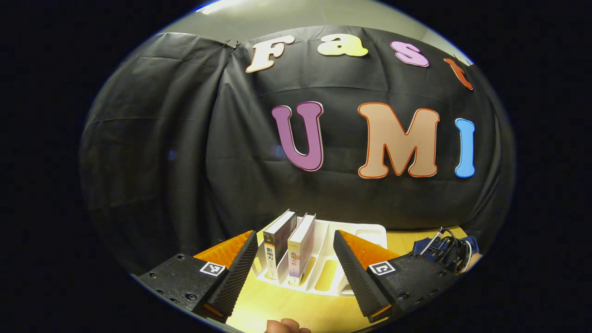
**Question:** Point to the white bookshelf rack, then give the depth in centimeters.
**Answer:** x=366, y=231, 37 cm

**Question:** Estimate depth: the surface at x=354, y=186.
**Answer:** 55 cm

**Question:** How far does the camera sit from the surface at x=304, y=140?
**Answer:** 57 cm

